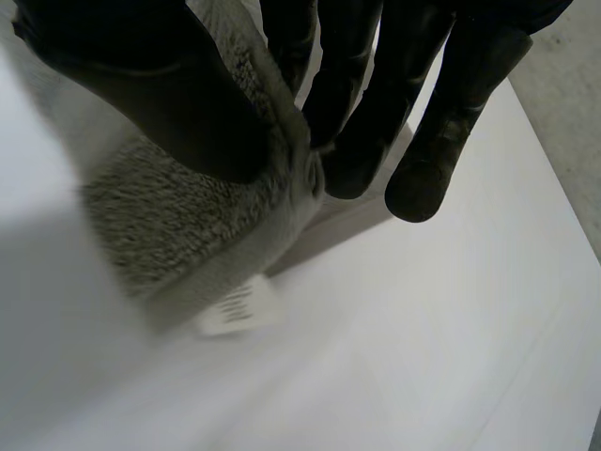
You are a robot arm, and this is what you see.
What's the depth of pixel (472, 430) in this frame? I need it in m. 0.293 m
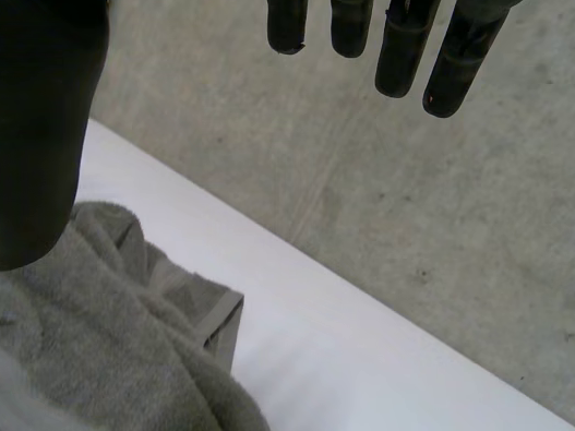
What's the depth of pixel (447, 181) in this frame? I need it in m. 0.638 m
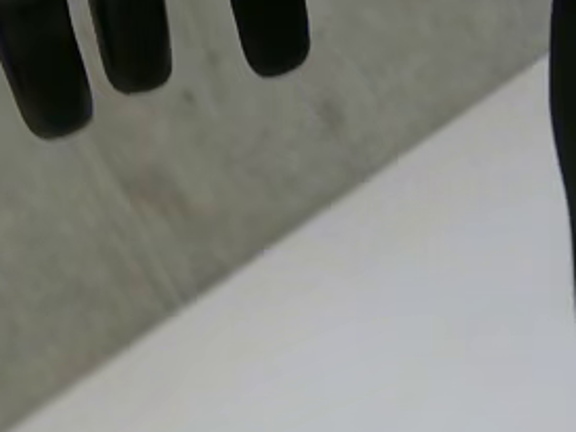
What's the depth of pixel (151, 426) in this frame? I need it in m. 0.547 m
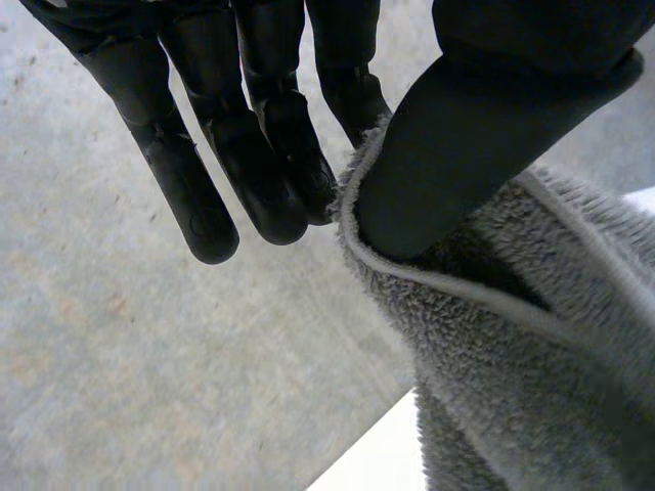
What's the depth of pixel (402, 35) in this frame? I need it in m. 0.810 m
